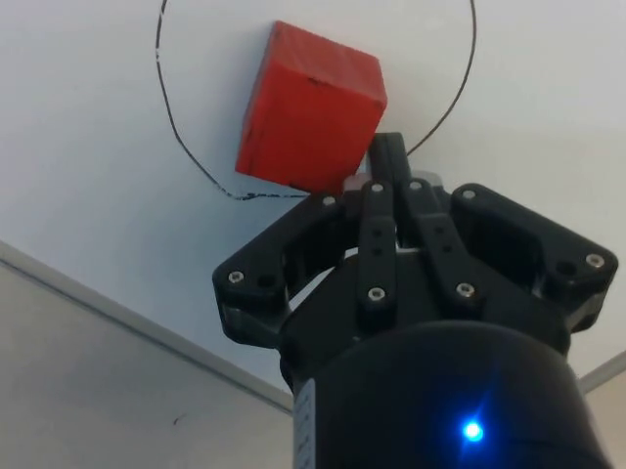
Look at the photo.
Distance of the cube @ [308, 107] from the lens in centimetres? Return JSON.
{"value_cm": 22.6}
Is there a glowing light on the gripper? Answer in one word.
Yes
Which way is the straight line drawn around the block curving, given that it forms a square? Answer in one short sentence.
The line around the block is curved and rounded, not a square.
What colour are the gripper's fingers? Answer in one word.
Black
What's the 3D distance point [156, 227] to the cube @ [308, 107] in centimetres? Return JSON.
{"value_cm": 14.2}
